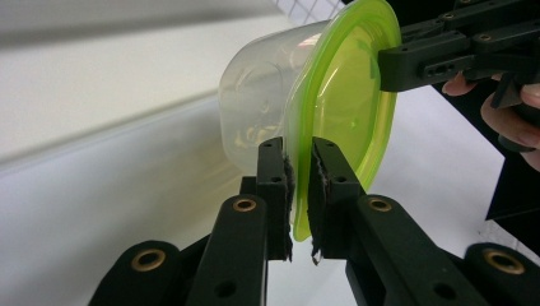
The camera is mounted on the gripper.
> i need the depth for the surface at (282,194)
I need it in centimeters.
The z-distance from the camera to the surface at (282,194) is 7.8cm.
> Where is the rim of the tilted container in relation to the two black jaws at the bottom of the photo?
The rim is between the two black jaws.
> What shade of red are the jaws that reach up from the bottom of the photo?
They aren't red; they're black.
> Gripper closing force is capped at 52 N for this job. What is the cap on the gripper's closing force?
52 N
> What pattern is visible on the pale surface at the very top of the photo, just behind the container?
It has a grid of dark lines crossing a pale background.
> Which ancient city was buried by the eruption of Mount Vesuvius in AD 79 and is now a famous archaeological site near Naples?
The Roman city of Pompeii was buried by that eruption.
